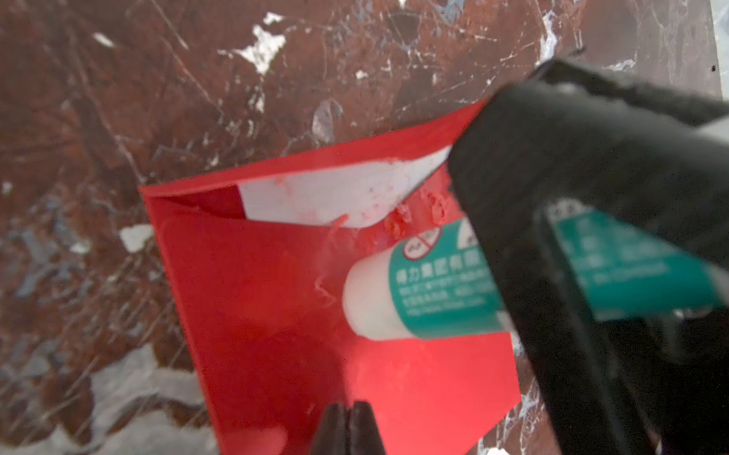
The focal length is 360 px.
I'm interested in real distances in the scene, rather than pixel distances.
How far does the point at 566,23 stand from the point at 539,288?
171 millimetres

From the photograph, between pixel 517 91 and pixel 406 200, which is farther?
pixel 406 200

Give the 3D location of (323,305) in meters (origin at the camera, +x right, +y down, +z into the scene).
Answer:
(-0.011, 0.019, 0.096)

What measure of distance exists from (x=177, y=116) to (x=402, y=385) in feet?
0.31

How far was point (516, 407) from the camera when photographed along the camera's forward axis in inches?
6.11

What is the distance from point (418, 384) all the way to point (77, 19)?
12.3 centimetres

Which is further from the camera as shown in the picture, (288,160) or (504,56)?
(504,56)

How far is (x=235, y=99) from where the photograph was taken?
0.271 feet

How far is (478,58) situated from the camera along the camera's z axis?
0.14 meters

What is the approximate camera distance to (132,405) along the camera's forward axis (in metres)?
0.07

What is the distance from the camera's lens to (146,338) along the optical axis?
0.240 feet

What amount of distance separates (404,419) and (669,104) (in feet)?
0.33

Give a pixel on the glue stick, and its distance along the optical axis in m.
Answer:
[426,288], 0.075 m

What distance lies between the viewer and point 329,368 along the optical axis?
0.320 ft

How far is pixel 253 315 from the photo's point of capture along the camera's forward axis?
85mm

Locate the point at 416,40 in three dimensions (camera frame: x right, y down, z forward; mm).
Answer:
(17, -57, 116)

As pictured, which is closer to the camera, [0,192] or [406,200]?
[0,192]

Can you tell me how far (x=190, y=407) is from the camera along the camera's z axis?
3.10 inches
